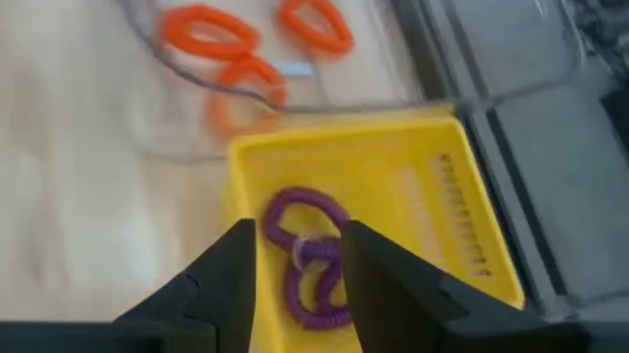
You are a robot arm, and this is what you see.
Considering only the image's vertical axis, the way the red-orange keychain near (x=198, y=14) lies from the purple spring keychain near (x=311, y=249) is up.
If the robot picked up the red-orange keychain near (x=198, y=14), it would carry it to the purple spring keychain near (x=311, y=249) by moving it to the right in the frame.
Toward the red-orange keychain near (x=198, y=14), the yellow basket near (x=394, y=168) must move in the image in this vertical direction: up.
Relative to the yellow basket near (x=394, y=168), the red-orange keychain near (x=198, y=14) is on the left in the image.
